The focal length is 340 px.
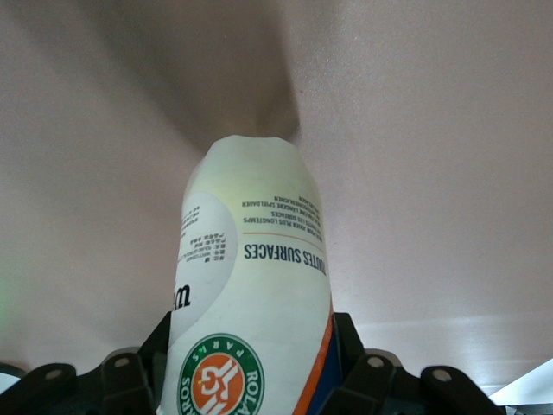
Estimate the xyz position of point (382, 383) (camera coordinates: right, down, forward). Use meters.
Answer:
(0.031, 0.052, 0.101)

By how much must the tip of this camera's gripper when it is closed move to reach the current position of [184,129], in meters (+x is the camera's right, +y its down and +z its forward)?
(-0.048, -0.113, 0.042)

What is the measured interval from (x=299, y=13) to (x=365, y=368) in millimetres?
154

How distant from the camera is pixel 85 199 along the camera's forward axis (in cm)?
25.3

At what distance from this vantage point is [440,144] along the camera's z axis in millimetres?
222

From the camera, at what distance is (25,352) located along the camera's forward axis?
1.724ft

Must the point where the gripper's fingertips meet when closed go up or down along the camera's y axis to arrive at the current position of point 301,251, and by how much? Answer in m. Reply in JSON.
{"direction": "up", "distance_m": 0.047}

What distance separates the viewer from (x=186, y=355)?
110 mm

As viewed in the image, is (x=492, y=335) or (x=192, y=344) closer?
(x=192, y=344)

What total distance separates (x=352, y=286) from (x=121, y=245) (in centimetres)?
24.4

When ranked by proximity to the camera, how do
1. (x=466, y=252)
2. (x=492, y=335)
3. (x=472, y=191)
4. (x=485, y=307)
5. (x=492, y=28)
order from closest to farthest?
(x=492, y=28) < (x=472, y=191) < (x=466, y=252) < (x=485, y=307) < (x=492, y=335)

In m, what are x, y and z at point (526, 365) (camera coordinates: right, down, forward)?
(0.504, 0.313, 0.676)

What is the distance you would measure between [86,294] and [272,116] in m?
0.313

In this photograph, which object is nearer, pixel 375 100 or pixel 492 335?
pixel 375 100

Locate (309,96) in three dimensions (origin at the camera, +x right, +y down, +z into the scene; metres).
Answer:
(0.018, -0.066, 0.192)

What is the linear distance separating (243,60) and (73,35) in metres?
0.082

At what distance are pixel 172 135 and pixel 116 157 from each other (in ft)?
0.148

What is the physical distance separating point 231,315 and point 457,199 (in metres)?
0.226

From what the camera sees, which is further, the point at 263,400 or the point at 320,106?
the point at 320,106

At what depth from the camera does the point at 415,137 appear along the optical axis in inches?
8.51

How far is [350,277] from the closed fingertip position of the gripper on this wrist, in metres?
0.216

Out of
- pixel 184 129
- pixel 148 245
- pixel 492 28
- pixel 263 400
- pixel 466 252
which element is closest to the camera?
pixel 263 400

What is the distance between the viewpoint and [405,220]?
0.286m

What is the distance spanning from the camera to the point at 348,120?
20.5 centimetres

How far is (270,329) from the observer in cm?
11.1

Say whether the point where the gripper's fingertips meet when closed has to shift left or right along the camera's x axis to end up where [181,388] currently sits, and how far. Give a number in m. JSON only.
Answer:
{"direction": "left", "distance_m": 0.021}

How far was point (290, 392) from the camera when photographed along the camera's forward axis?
0.106 metres
